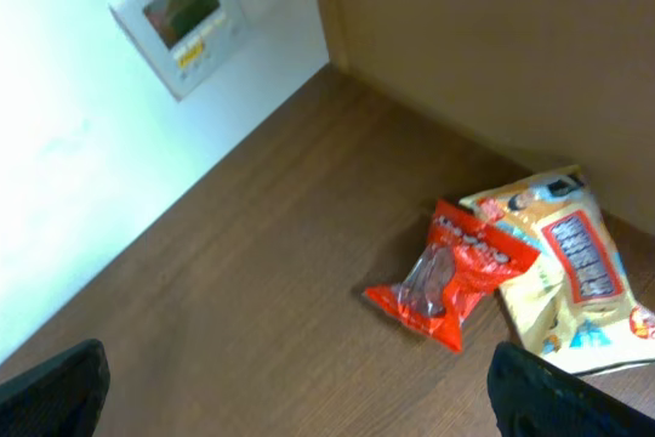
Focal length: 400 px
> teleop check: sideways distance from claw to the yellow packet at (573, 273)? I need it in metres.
right: 0.261m
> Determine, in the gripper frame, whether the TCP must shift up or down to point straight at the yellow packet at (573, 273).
down
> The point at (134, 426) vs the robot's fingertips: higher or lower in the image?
lower
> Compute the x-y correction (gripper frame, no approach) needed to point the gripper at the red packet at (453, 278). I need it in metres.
right: 0.151m and down: 0.141m
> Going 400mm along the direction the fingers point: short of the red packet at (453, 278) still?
no
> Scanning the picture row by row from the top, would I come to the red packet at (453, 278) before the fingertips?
yes
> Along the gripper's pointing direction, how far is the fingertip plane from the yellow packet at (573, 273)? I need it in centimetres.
24.5cm
